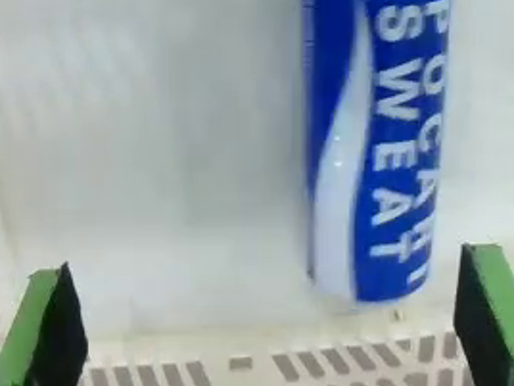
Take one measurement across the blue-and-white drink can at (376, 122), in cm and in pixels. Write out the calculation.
Physical size ≈ 5.1 cm
Edge pixels: (305, 122), (443, 122)
Apparent size = 443 − 305 = 138 px
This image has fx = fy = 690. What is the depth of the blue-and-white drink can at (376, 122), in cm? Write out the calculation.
Depth = focal length × physical size / apparent size = 690 × 5.1 / 138 = 25.5 cm
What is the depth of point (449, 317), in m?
0.312
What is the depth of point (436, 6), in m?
0.226
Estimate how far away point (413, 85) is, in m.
0.233
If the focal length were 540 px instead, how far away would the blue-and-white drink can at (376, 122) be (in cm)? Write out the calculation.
Depth = focal length × physical size / apparent size = 540 × 5.1 / 138 = 20.0 cm
